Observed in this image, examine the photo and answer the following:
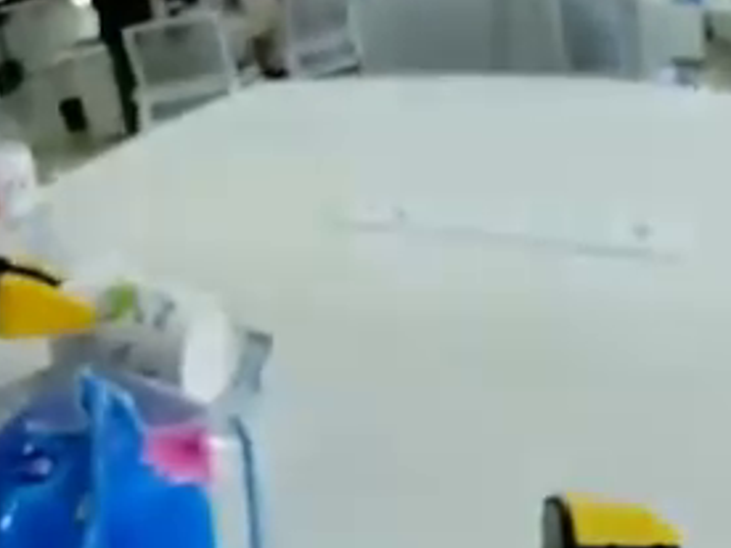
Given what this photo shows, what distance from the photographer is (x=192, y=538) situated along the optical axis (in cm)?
16.9

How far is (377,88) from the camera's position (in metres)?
0.928

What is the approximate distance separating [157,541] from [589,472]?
17.8 centimetres

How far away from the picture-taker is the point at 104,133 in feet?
13.301

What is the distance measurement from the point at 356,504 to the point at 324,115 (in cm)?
65.9

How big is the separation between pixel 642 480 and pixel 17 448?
276mm

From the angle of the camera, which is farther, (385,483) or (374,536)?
(385,483)

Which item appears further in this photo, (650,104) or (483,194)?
(650,104)

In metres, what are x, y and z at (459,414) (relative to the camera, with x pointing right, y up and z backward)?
(0.047, -0.067, -0.265)

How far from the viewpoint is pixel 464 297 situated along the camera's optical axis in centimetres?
35.0

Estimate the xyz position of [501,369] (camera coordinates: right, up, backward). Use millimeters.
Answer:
(74, -49, -290)

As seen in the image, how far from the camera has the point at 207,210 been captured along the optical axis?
1.690ft

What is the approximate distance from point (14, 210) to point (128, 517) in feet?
1.098

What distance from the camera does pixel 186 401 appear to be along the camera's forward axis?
0.229 meters

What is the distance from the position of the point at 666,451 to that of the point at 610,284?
0.141 meters

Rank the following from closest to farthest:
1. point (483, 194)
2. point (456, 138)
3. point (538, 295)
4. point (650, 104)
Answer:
point (538, 295) < point (483, 194) < point (456, 138) < point (650, 104)

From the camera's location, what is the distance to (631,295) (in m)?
0.334

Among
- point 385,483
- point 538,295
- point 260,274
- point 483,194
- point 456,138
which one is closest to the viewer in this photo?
point 385,483

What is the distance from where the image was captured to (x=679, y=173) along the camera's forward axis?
0.495 meters

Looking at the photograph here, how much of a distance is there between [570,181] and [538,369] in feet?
0.884

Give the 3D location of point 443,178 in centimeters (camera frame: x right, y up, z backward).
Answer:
(7.7, 8.9, -52.9)

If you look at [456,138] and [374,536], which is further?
[456,138]

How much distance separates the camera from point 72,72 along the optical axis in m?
4.021
